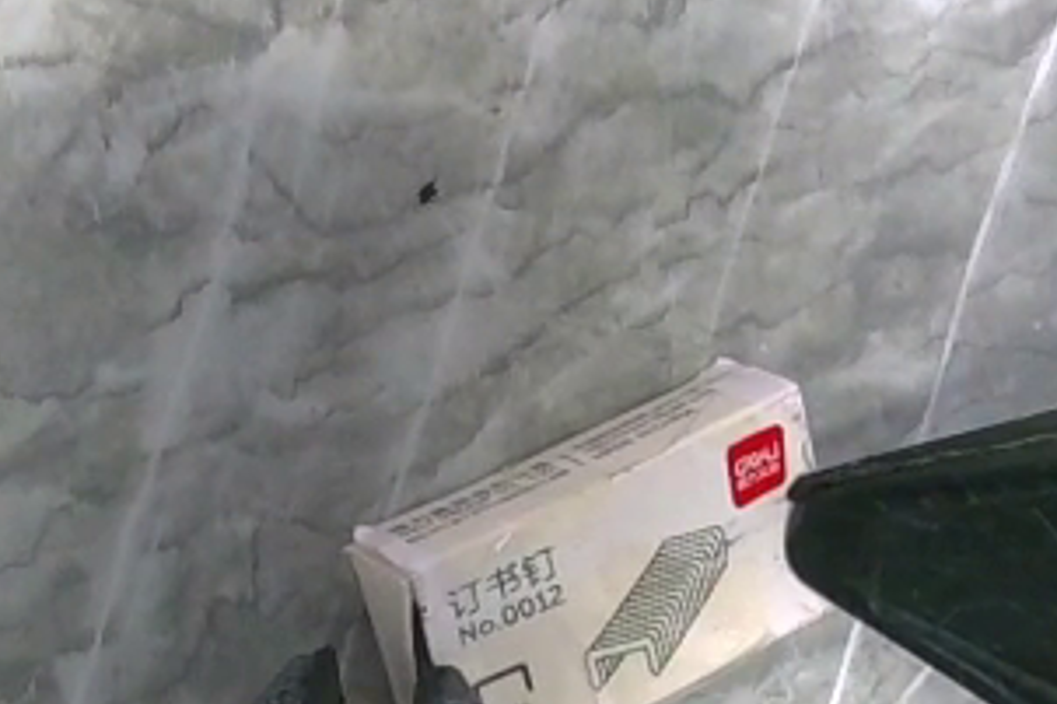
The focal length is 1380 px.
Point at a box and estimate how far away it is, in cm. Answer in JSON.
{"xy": [600, 572], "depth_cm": 15.5}
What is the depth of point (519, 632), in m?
0.152
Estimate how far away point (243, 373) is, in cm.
14.9
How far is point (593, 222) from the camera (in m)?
0.162
